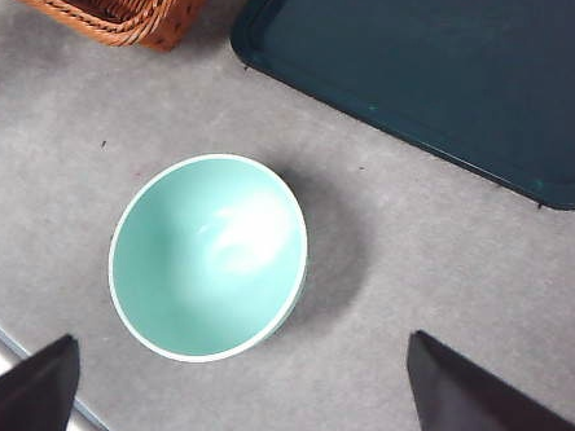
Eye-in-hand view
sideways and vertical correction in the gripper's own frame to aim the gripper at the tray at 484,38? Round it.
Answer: Move 15 centimetres right and 4 centimetres up.
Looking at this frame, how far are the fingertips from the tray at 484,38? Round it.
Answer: Around 32 centimetres to the tray at 484,38.
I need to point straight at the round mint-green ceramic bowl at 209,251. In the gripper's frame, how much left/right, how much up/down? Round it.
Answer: It's 2 centimetres left and 9 centimetres down.
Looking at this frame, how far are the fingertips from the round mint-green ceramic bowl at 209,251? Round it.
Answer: Around 26 centimetres to the round mint-green ceramic bowl.
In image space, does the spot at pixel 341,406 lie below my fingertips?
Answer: Yes.
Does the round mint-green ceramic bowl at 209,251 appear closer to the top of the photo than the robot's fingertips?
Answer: Yes.
